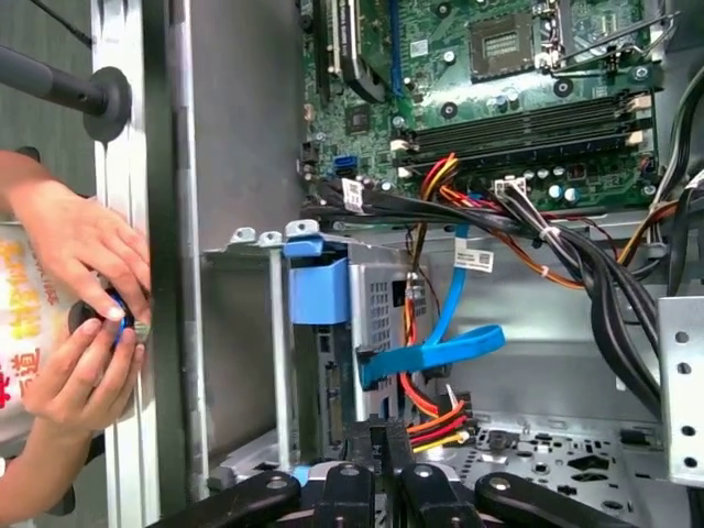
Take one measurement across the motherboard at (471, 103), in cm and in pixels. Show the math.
Physical size ≈ 24.4 cm
Edge pixels: (305, 103), (653, 105)
Apparent size = √((653 - 305)² + (105 - 103)²) = 348 px
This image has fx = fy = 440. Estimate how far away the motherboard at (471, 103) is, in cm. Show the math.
Depth = focal length × physical size / apparent size = 440 × 24.4 / 348 = 30.9 cm
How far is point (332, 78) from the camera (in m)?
0.352
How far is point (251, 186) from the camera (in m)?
0.298
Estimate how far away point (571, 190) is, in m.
0.273
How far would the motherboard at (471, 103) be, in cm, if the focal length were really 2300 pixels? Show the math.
Depth = focal length × physical size / apparent size = 2300 × 24.4 / 348 = 161.3 cm
